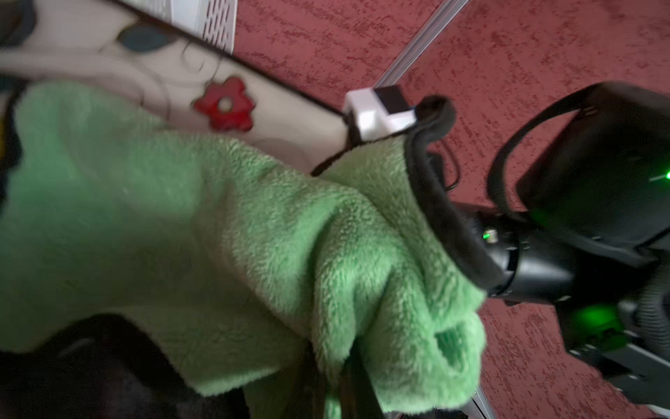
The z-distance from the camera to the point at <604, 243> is 4.4 in.
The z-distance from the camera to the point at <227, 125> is 6.0 in.
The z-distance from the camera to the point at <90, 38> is 5.2 in.
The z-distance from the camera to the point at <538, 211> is 5.0 in.
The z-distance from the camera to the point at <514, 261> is 5.3 in.
